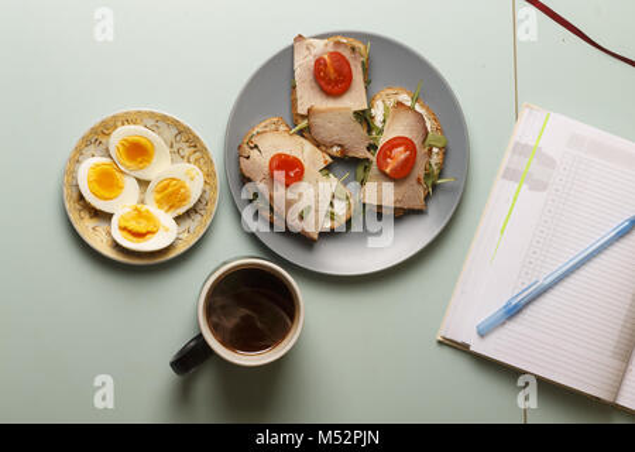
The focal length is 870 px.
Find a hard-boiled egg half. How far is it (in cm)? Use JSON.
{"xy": [143, 228], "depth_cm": 74.1}
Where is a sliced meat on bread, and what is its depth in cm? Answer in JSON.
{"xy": [294, 198], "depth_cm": 76.1}
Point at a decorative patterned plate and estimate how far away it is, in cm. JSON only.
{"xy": [178, 151], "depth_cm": 75.6}
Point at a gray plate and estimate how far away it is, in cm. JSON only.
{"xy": [405, 226], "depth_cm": 77.3}
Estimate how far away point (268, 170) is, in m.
0.755
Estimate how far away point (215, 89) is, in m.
0.777
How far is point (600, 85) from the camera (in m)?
0.812
